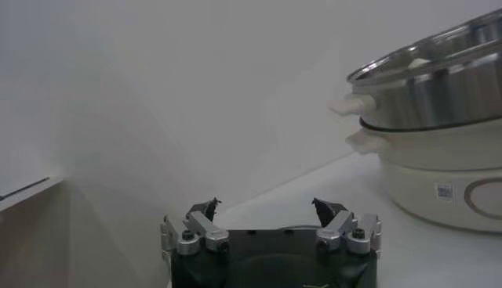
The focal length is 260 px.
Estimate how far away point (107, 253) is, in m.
0.707
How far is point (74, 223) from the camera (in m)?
0.678
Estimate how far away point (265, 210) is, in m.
0.600
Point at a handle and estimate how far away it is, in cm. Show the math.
Pixel: (356, 104)
Edges: (329, 106), (375, 102)
Size in pixels = √((375 − 329)² + (106 − 102)²) = 46 px
True size ≈ 6.3 cm
Depth = focal length × true size / size in pixels = 260 × 6.3 / 46 = 35.6 cm
